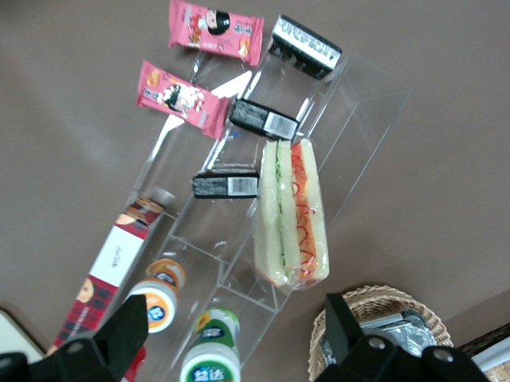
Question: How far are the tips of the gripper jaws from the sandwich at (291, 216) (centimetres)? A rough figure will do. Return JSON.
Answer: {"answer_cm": 12}

